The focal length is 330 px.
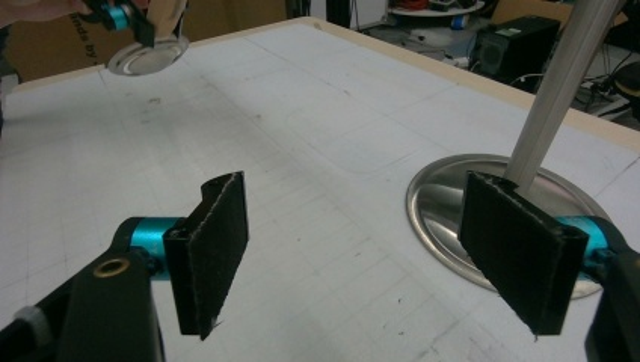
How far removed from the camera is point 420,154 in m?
0.313

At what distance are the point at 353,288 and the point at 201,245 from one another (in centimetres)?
15.6

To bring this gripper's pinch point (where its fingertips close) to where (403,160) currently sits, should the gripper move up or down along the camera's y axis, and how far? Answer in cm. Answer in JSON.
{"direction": "up", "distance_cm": 2.5}

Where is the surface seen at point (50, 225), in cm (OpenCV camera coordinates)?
(-22.0, 3.7, 26.7)

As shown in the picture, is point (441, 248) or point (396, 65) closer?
point (441, 248)

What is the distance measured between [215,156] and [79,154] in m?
0.150

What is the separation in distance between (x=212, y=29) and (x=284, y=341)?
172.6 centimetres

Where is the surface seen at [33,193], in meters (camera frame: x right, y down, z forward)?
(-0.262, 0.012, 0.299)

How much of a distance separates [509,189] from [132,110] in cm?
44.7

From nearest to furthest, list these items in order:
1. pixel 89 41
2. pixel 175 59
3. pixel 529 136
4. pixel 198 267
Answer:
pixel 198 267
pixel 529 136
pixel 175 59
pixel 89 41

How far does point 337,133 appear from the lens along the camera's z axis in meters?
0.349

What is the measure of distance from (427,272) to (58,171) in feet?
1.167

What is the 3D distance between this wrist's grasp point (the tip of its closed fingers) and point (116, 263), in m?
0.070

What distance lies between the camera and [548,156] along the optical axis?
302 millimetres

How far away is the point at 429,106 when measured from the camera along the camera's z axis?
1.258 ft

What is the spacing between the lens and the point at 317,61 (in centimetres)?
51.1

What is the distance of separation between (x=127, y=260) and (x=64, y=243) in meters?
0.249

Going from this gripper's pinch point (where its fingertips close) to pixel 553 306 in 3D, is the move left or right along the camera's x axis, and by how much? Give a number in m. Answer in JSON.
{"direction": "right", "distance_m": 0.040}

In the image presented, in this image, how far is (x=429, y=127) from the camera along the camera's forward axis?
35.0cm

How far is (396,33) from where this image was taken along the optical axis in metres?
2.345

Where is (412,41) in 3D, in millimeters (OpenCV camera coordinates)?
(629, -940, 2205)

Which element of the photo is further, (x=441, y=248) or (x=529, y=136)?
(x=441, y=248)

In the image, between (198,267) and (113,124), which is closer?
(198,267)

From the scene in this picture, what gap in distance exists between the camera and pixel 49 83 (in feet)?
1.631

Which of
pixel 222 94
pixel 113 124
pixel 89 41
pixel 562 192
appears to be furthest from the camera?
pixel 89 41

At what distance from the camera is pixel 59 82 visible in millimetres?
499

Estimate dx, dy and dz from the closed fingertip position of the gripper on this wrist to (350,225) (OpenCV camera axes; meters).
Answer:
(0.015, 0.028, 0.137)
